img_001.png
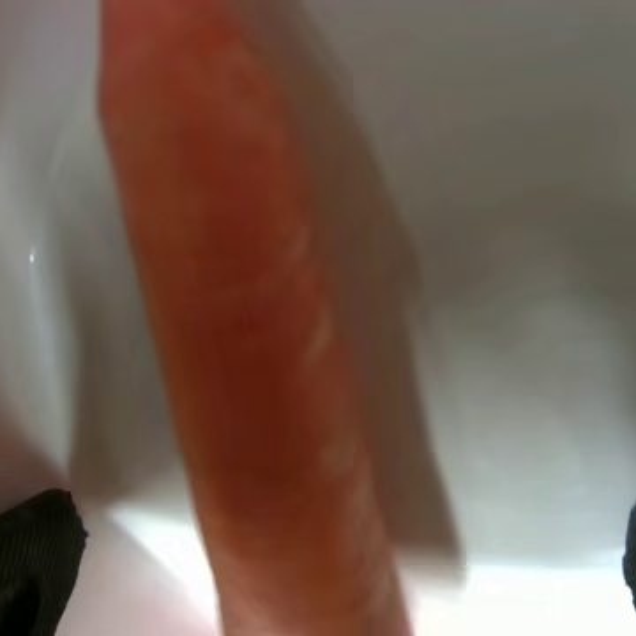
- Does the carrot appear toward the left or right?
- Left.
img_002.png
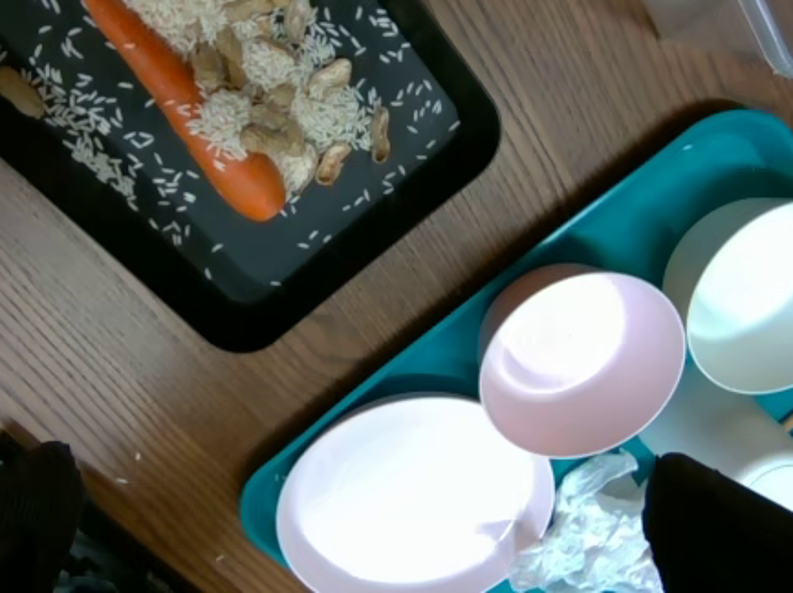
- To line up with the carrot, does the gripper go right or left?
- Left.
